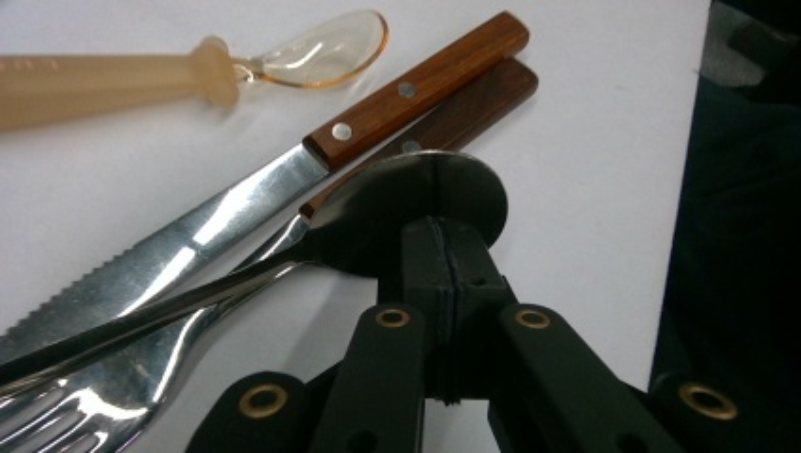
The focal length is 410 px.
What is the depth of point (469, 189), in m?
0.095
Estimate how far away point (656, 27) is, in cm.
19.3
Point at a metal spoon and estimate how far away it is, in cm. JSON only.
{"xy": [426, 184], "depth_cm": 9.2}
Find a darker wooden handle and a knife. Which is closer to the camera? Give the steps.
Darker wooden handle: pixel (412, 93), depth ≈ 13.4 cm
Knife: pixel (178, 250), depth ≈ 10.5 cm
Comparison: 10.5 < 13.4
Closer: knife
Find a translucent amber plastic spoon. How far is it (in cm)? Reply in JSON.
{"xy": [57, 87], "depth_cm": 10.8}
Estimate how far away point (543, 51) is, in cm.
17.1
